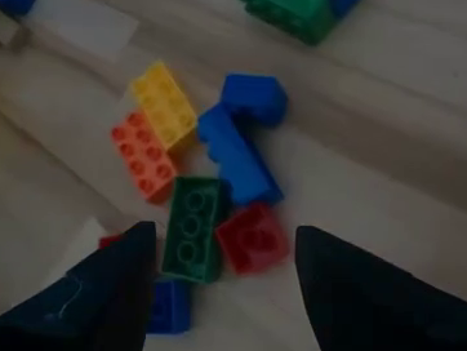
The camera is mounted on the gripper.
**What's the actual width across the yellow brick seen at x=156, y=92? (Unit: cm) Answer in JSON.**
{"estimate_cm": 3.0}

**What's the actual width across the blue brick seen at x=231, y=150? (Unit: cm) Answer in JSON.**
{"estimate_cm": 2.3}

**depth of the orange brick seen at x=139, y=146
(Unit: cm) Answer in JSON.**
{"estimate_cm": 29.5}

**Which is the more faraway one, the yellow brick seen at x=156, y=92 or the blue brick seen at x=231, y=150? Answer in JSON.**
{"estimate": "yellow brick"}

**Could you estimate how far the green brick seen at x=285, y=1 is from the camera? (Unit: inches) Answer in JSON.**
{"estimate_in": 10.0}

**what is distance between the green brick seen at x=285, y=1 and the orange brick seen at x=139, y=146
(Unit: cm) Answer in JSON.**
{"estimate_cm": 13.4}

